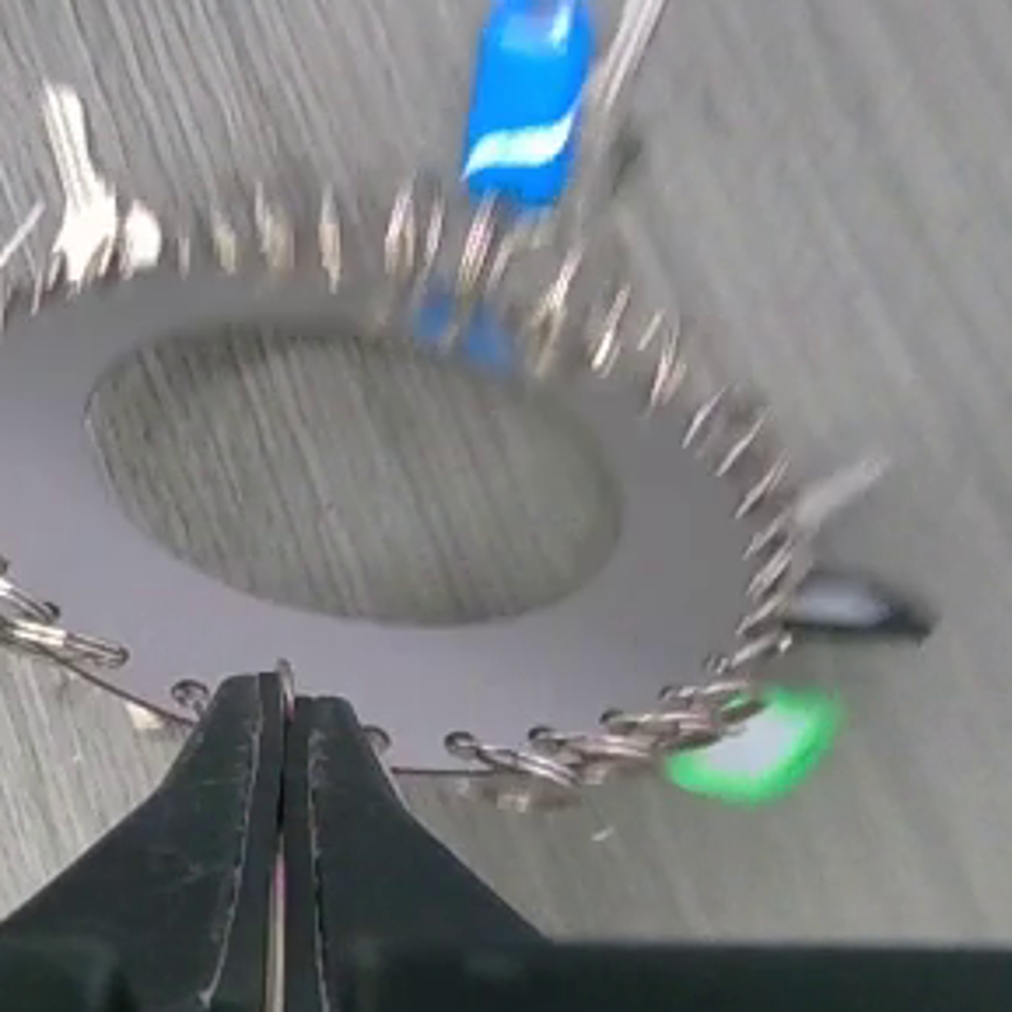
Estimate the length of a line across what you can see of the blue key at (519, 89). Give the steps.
True span ~ 2.1 cm
Opposite edges: (474, 80), (581, 102)
Apparent span = sqrt((581 - 474)**2 + (102 - 80)**2) = 109 px
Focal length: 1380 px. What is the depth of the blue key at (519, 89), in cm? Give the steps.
Distance = focal length * true span / apparent span = 1380 * 2.1 / 109 = 26.6 cm
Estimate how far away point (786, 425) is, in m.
0.27
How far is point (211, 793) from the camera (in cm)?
10.9
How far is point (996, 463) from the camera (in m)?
0.26
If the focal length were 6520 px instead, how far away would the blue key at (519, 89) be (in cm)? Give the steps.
Distance = focal length * true span / apparent span = 6520 * 2.1 / 109 = 125.6 cm
